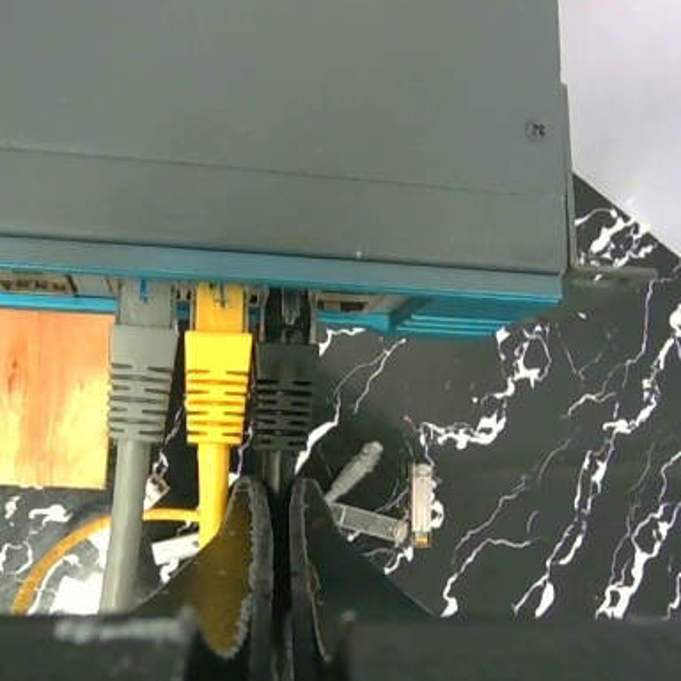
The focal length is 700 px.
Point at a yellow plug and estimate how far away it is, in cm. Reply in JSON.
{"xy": [219, 344], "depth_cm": 13.6}
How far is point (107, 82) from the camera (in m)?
0.128
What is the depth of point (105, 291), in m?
0.148
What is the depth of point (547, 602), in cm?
48.2
